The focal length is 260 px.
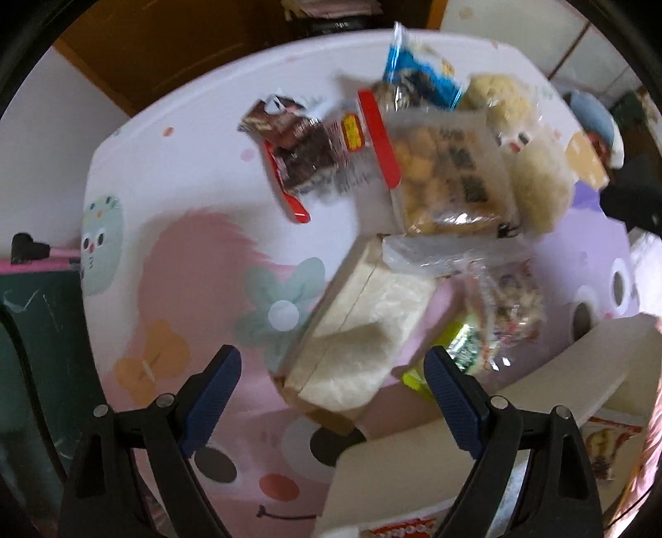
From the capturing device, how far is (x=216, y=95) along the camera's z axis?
7.51 inches

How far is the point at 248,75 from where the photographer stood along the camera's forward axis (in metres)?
0.191

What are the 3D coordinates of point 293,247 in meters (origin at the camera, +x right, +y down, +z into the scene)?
(-0.024, -0.022, 0.171)

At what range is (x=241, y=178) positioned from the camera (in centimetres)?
17.9

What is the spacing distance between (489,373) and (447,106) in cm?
20.2

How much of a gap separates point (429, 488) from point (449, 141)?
0.614 ft

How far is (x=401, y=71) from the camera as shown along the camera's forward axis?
0.122 m

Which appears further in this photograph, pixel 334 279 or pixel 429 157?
pixel 334 279

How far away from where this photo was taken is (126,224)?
0.604ft

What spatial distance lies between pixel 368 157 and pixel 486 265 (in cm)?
9.6

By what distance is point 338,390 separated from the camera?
0.495 feet

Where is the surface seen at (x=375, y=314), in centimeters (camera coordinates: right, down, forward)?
(2.9, 2.1, 15.5)

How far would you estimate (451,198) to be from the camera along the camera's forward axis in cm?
12.4

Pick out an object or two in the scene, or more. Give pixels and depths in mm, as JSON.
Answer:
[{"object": "blue packet", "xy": [418, 78], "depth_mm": 124}, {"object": "orange biscuit pack", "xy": [447, 174], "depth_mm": 125}, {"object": "pale wafer pack", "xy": [359, 331], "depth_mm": 153}, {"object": "green packet", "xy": [463, 351], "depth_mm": 142}, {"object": "white tray", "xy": [413, 463], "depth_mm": 105}, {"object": "chocolate cake pack", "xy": [297, 149], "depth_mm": 154}]

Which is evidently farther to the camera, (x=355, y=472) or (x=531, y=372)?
(x=531, y=372)

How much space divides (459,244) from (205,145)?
0.711 ft

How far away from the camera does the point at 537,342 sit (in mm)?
151

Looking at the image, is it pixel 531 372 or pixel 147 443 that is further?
pixel 531 372
